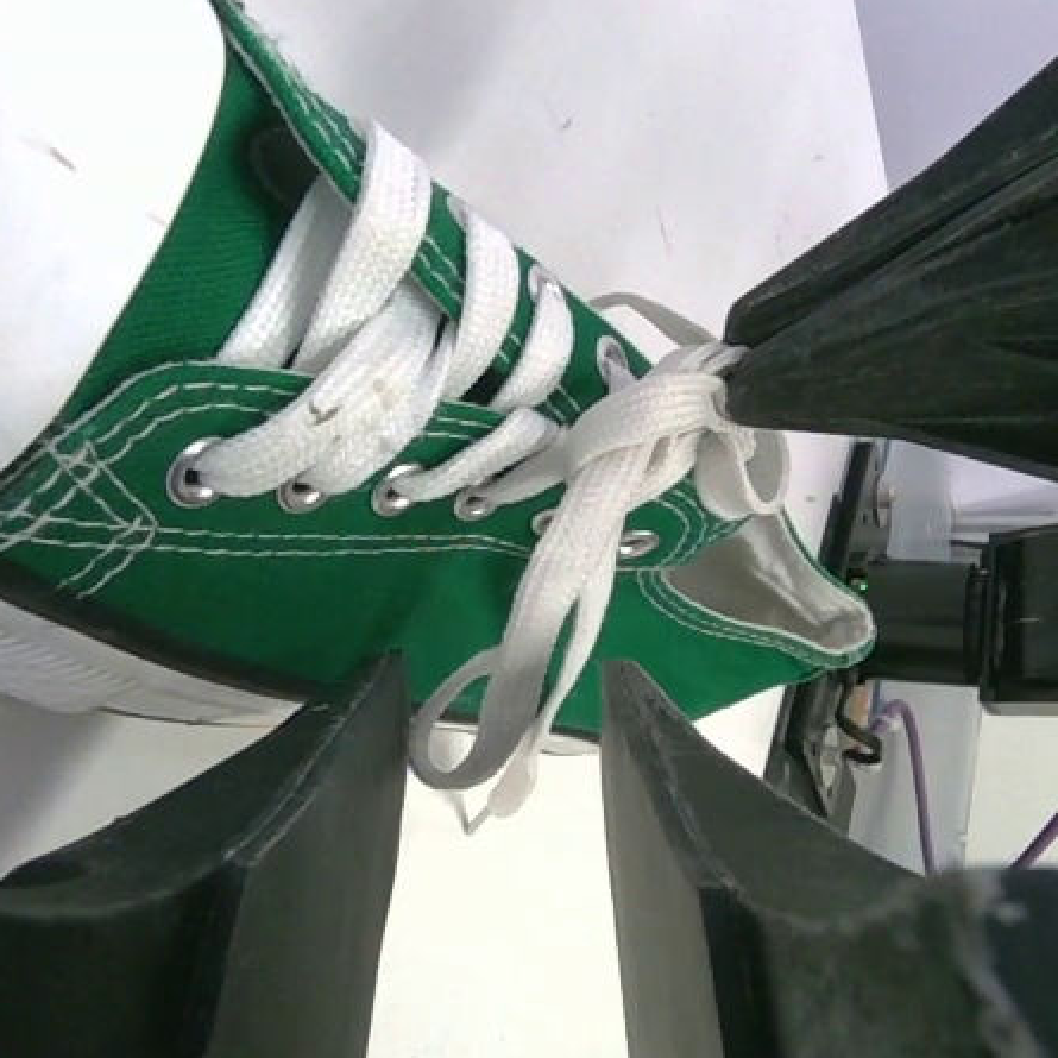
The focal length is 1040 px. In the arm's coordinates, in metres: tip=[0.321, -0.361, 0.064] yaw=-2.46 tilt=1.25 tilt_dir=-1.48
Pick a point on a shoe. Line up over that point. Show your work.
Shoe: pixel (46, 326)
Where the gripper would land: (506, 673)
Offset right in the picture: about -0.060 m
Offset up in the picture: about 0.040 m
Picture right, in the arm's axes = (cos(yaw), sin(yaw)) = (cos(-2.46), sin(-2.46)) = (-0.777, -0.630)
Picture up, in the arm's axes = (-sin(yaw), cos(yaw)) = (0.630, -0.777)
Move = offset right * picture right + offset up * picture up = -0.060 * (-0.777, -0.630) + 0.040 * (0.630, -0.777) = (0.072, 0.007) m
Goal = tip + move = (0.321, -0.361) + (0.072, 0.007) = (0.393, -0.354) m
Distance to move = sqrt(0.072^2 + 0.007^2) = 0.072 m
Already lined up (within 0.02 m)? 0.072 >= 0.02, so no
